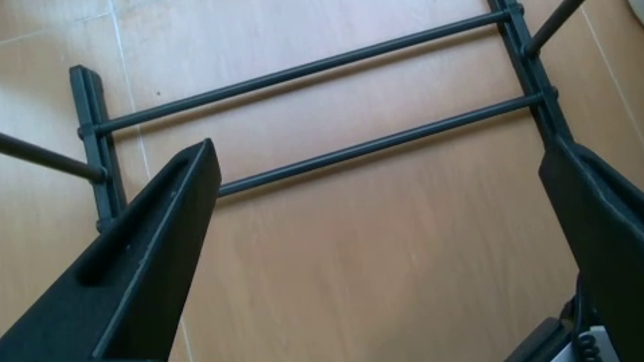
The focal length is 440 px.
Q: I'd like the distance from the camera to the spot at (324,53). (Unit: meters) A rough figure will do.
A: ~0.76 m
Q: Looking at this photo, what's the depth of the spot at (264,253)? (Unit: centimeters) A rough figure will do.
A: ~71 cm
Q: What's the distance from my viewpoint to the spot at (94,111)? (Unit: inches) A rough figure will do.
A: ~28 in
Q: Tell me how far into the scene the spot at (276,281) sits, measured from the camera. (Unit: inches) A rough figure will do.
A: ~28 in
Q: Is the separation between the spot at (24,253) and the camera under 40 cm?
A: nope
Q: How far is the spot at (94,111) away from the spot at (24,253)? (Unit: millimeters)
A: ~254 mm
